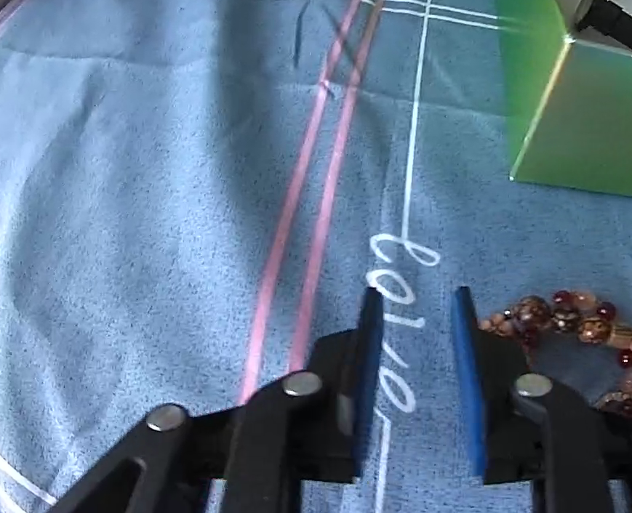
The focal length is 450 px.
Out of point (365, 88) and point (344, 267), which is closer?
point (344, 267)

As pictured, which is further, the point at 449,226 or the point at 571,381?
the point at 449,226

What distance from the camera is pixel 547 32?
12.7cm

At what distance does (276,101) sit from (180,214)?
0.239 ft

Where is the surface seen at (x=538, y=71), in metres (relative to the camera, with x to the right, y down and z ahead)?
(0.079, -0.066, 0.137)

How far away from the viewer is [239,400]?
142 millimetres

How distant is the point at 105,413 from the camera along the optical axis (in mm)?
143

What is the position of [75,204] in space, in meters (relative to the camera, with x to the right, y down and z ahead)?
(-0.115, -0.019, 0.188)

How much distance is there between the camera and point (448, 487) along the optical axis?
123mm

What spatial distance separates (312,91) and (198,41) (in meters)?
0.083

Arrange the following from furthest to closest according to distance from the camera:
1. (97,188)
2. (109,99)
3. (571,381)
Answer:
(109,99)
(97,188)
(571,381)

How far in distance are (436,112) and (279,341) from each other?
4.99 inches

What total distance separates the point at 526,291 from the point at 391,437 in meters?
0.072

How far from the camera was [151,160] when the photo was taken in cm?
19.5

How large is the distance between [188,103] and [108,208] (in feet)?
0.217

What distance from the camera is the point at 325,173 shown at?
7.24 inches

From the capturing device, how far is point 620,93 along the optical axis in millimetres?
117

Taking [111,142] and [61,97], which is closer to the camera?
[111,142]

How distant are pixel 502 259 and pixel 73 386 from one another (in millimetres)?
171

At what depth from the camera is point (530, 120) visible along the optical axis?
14.4 centimetres

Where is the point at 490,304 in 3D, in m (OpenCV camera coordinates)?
(0.061, 0.018, 0.151)

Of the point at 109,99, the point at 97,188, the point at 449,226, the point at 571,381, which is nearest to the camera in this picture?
the point at 571,381

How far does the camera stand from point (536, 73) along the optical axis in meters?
0.141
